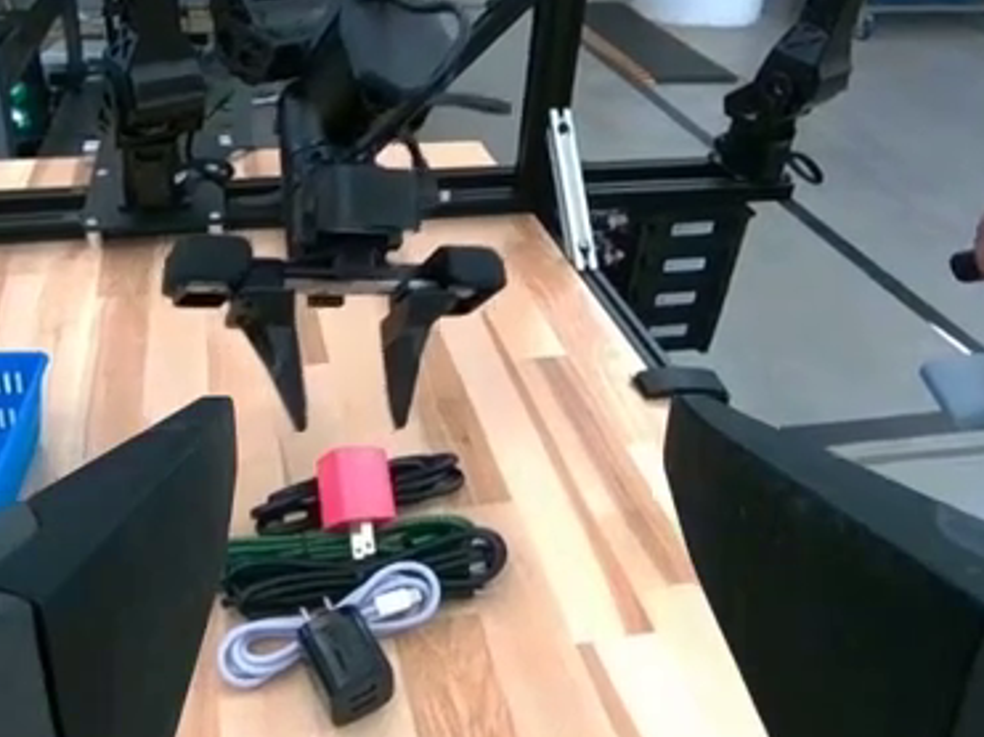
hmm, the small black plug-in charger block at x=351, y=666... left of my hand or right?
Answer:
Left.
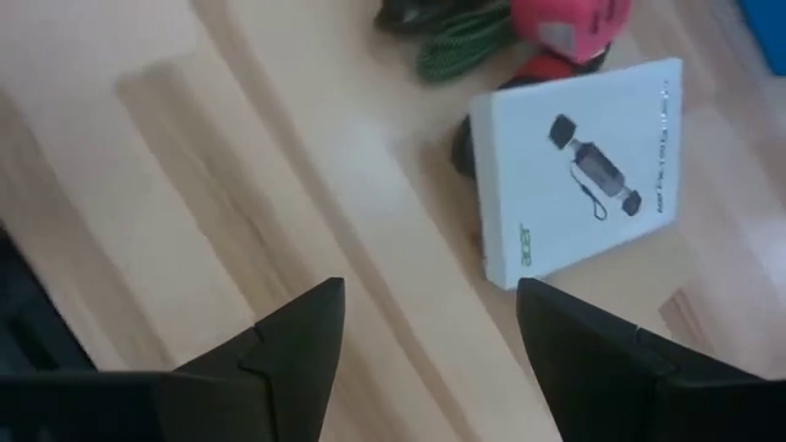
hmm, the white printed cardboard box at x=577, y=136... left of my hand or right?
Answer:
Right.
